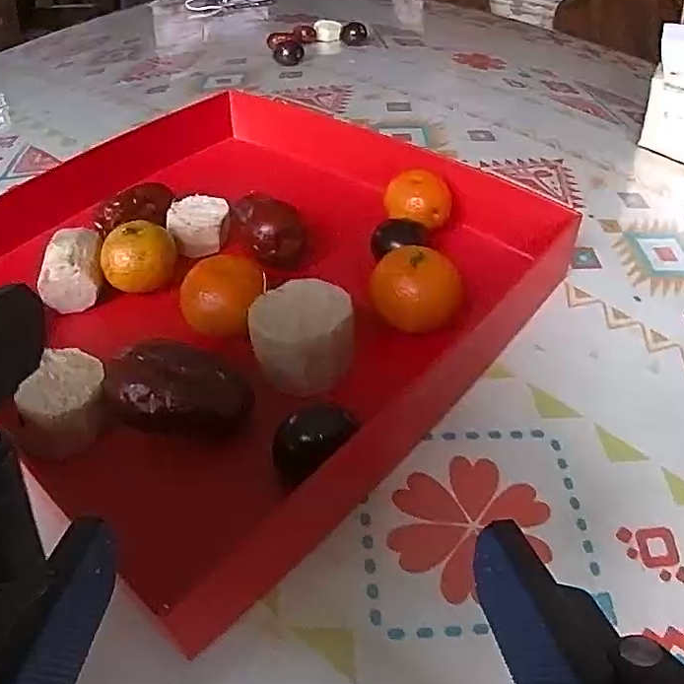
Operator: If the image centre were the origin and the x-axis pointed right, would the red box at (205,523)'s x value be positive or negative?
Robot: negative
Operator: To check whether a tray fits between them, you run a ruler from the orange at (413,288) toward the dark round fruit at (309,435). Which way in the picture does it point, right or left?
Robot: left
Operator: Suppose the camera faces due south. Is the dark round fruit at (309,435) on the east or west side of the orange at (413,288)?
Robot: east
